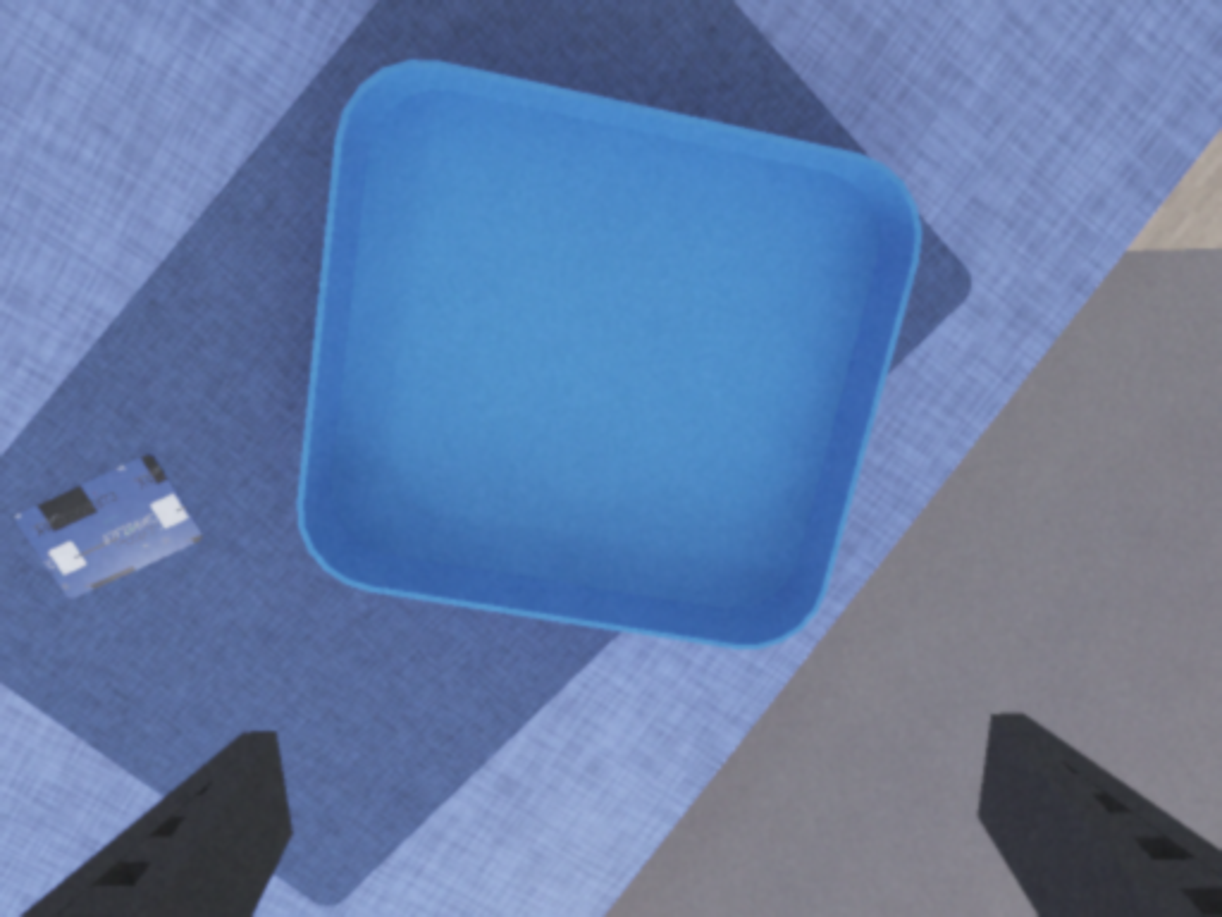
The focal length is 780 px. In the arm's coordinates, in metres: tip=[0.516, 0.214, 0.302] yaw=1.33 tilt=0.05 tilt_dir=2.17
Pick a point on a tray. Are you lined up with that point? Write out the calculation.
Tray: at (595, 357)
Going straight down, the gripper lands at: (589, 392)
Gap right in the picture ≈ 0.004 m
Gap up in the picture ≈ 0.018 m
Picture right, in the arm's axes = (cos(yaw), sin(yaw)) = (cos(1.33), sin(1.33)) = (0.238, 0.971)
Picture up, in the arm's axes = (-sin(yaw), cos(yaw)) = (-0.971, 0.238)
Move = gap right × picture right + gap up × picture up = 0.004 × (0.238, 0.971) + 0.018 × (-0.971, 0.238) = (-0.017, 0.008) m
New position = tip + move = (0.516, 0.214) + (-0.017, 0.008) = (0.499, 0.222) m
Distance to move = √((-0.017)² + 0.008²) = 0.019 m
Lined up (within 0.02 m)? 0.019 < 0.02, so yes
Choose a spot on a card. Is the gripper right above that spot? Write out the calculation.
Card: at (108, 526)
Going straight down, the gripper lands at: (589, 392)
Gap right in the picture ≈ -0.266 m
Gap up in the picture ≈ -0.066 m
Picture right, in the arm's axes = (cos(yaw), sin(yaw)) = (cos(1.33), sin(1.33)) = (0.238, 0.971)
Picture up, in the arm's axes = (-sin(yaw), cos(yaw)) = (-0.971, 0.238)
Move = gap right × picture right + gap up × picture up = -0.266 × (0.238, 0.971) + (-0.066) × (-0.971, 0.238) = (0.001, -0.274) m
New position = tip + move = (0.516, 0.214) + (0.001, -0.274) = (0.517, -0.060) m
Distance to move = √(0.001² + (-0.274)²) = 0.274 m
Lined up (within 0.02 m)? 0.274 ≥ 0.02, so no
